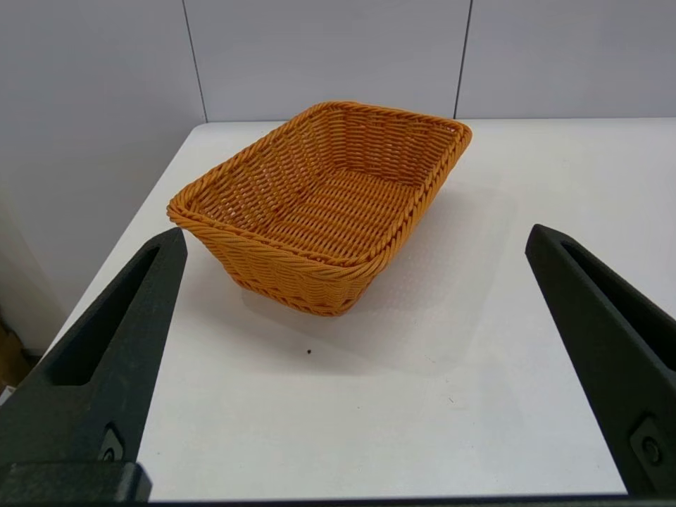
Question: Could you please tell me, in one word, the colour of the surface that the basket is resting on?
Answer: White

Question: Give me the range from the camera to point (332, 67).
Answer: 0.661 m

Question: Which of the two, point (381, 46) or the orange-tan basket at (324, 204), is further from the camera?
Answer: point (381, 46)

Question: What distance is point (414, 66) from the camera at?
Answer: 0.661 m

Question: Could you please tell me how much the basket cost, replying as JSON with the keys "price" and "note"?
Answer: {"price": null, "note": "The price can't be told from the photo."}

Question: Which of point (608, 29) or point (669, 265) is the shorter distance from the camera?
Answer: point (669, 265)

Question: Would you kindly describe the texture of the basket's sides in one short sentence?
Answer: The sides have a woven, wicker-like texture.

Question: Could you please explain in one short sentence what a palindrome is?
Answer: A palindrome is a word or phrase that reads the same forwards and backwards, such as "level".

